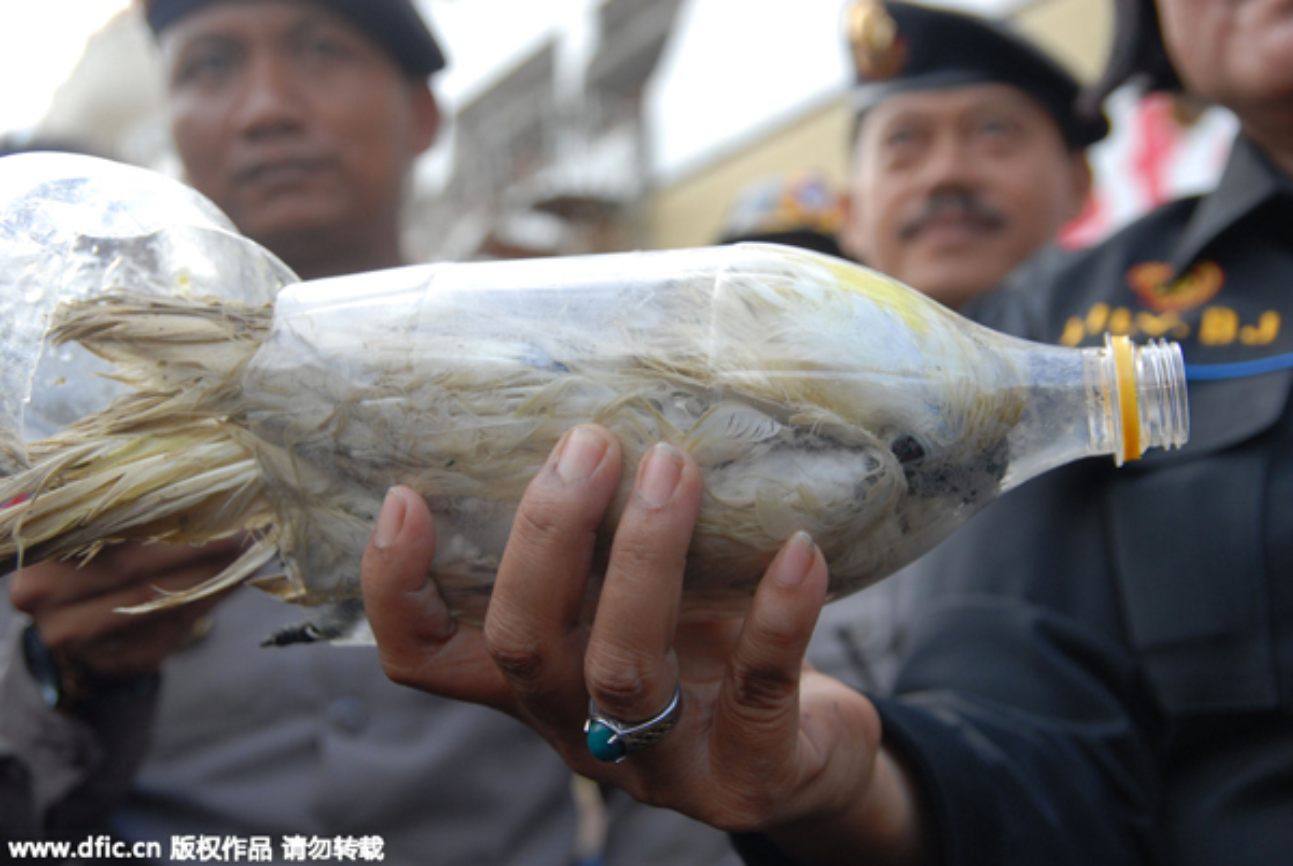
- straight-line distance the silver ring @ <628, 733> to the spot at <434, 668>: 6 cm
- the silver ring @ <628, 733> or the embroidered badge @ <1175, 289> in front: the silver ring
- depth to the bottle neck @ <1141, 397>: 35 cm
- the spot at <863, 498> z-depth: 34 cm
- the bottle neck @ <1141, 397> distance from the spot at <863, 498>: 8 cm
- range to the spot at <451, 397>: 34 cm
